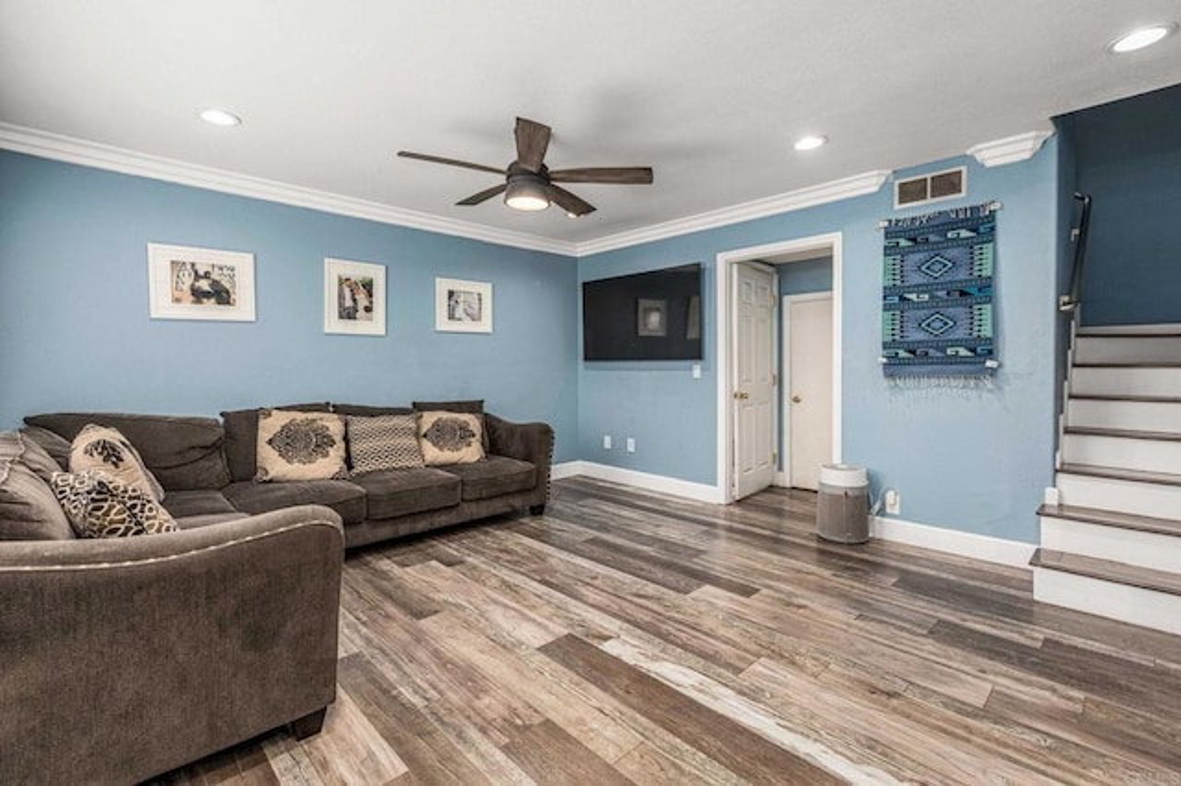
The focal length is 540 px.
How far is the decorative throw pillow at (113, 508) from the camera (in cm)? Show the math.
Endpoints: (51, 475), (178, 529)
Physical size ≈ 42.6 cm
Size in pixels = sqrt((178 - 51)^2 + (529 - 475)^2) = 138 px
Depth = focal length * physical size / size in pixels = 540 * 42.6 / 138 = 166.7 cm
